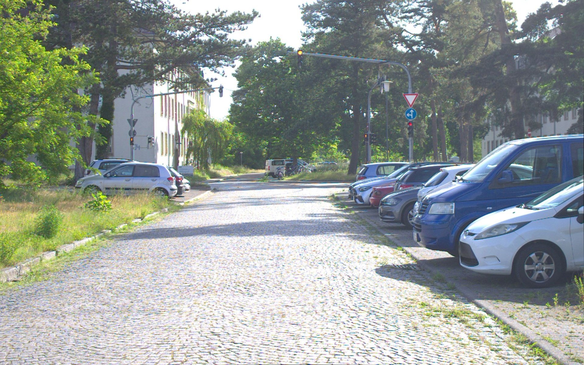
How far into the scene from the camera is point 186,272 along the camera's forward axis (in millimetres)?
14455

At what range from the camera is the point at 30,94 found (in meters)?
36.5

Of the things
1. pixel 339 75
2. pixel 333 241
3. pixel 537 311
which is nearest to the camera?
pixel 537 311

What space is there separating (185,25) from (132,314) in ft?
154

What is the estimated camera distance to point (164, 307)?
1109 centimetres

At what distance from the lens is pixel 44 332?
9.44 meters

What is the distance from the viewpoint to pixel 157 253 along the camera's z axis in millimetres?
17697

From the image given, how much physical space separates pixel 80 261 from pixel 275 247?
3.44 metres

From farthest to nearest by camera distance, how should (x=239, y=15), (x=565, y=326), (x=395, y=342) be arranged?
(x=239, y=15) → (x=565, y=326) → (x=395, y=342)

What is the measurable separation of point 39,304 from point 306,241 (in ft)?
29.2

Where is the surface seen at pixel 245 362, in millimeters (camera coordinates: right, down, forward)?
(-338, 1391, 7927)

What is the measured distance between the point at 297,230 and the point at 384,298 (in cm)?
1107

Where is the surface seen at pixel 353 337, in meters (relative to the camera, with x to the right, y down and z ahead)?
(0.55, 1.37, 9.06)

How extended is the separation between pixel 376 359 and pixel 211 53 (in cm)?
5011

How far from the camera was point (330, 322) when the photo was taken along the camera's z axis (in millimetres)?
10137

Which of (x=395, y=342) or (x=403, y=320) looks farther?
(x=403, y=320)

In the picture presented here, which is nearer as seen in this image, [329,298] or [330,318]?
[330,318]

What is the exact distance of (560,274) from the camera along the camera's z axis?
13.1m

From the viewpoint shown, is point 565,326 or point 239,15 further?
point 239,15

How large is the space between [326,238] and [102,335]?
1183cm

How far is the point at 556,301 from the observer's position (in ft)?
39.1

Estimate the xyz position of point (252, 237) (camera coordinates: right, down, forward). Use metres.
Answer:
(-0.75, 1.16, 20.79)

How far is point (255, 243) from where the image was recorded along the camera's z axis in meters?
19.3
